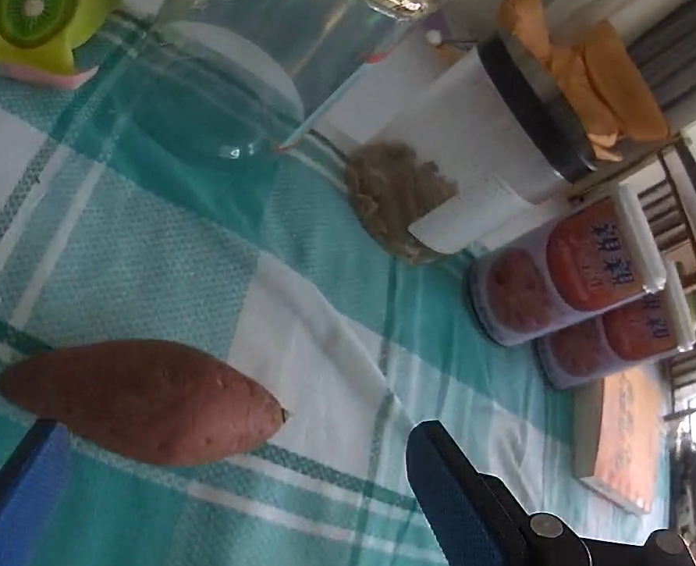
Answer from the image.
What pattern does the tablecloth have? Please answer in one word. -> Plaid
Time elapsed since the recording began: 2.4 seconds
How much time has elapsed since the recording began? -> 2.4 seconds have elapsed since the recording began.
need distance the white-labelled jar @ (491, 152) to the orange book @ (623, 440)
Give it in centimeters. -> 31.1 centimeters.
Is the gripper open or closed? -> The gripper is open.
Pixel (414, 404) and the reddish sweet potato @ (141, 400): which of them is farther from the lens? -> Pixel (414, 404).
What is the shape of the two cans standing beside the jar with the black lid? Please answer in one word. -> Cylindrical
